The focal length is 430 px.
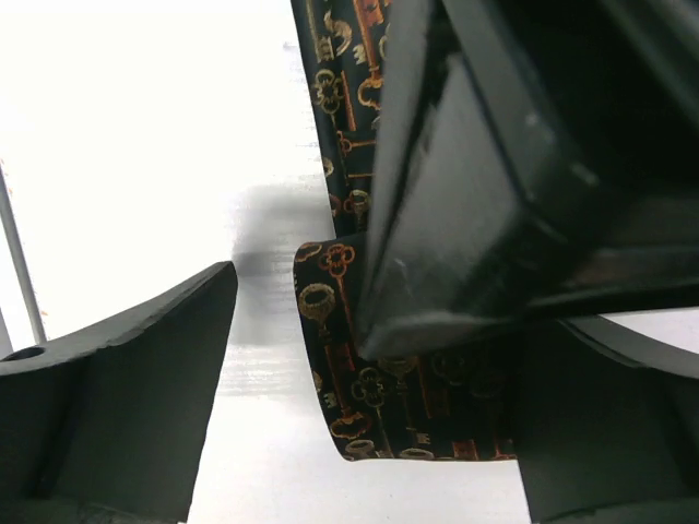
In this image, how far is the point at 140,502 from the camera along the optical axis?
0.089 meters

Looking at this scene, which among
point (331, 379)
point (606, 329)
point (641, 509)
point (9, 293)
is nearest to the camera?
point (641, 509)

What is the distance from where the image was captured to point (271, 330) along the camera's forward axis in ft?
0.527

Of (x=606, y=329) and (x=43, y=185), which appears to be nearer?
(x=606, y=329)

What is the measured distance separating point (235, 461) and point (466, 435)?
98 millimetres

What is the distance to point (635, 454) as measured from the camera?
0.065m

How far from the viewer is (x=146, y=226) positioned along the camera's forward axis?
0.156 meters

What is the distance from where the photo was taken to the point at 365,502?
6.83 inches

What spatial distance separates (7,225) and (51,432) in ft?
0.428

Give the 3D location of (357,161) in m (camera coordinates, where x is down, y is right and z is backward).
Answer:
(-0.034, 0.001, -0.140)

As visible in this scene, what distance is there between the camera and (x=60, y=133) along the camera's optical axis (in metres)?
0.150

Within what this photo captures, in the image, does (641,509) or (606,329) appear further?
(606,329)

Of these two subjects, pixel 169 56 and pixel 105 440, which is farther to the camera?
pixel 169 56

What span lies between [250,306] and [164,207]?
0.047 m

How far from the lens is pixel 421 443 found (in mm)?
127

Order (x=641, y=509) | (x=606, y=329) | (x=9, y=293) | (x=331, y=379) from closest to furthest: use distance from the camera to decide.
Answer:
(x=641, y=509), (x=606, y=329), (x=331, y=379), (x=9, y=293)

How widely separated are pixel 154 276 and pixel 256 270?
0.039 m

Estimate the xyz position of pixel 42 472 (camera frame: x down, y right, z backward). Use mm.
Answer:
(31, -46, -63)

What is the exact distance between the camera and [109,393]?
77 millimetres

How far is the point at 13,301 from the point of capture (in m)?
0.161

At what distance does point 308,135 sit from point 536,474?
0.397ft

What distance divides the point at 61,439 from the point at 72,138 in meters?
0.125

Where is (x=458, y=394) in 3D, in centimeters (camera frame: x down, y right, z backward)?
(3.8, 3.0, -12.5)
